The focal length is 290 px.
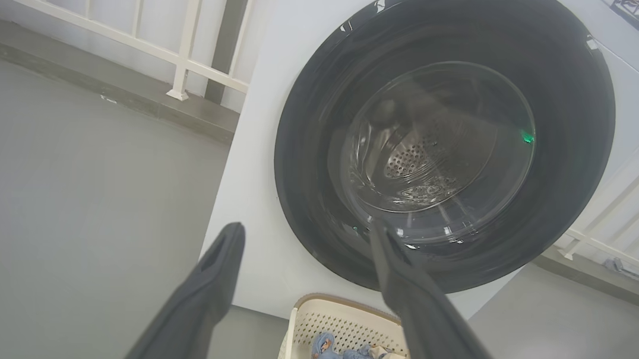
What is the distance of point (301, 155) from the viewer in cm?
40.2

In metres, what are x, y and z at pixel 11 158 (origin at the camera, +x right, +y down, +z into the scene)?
(-0.760, -0.052, 0.671)

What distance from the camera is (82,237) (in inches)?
23.37

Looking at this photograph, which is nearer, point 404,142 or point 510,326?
point 404,142

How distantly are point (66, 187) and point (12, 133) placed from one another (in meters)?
0.27

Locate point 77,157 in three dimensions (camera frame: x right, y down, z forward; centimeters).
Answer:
(-66.7, -6.0, 77.4)

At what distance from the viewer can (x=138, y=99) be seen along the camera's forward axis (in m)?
1.03

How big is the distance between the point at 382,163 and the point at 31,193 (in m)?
0.77

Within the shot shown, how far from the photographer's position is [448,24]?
32.8 centimetres

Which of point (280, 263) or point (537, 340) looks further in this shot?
point (537, 340)

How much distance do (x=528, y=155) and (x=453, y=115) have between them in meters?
0.12

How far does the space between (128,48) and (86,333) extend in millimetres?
1057

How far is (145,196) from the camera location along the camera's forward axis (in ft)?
2.49

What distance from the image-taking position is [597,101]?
0.36 metres

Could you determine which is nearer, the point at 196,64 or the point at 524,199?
the point at 524,199

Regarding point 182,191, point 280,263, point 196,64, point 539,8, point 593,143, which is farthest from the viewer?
point 196,64

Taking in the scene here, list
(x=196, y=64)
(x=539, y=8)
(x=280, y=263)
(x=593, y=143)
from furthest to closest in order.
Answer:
(x=196, y=64)
(x=280, y=263)
(x=593, y=143)
(x=539, y=8)

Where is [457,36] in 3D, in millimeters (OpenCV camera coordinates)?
(163, -169, 342)

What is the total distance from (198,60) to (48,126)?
522mm

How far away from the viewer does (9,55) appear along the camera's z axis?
932mm

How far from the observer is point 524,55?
1.137 feet

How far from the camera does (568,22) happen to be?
32.2 cm

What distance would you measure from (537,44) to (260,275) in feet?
1.77
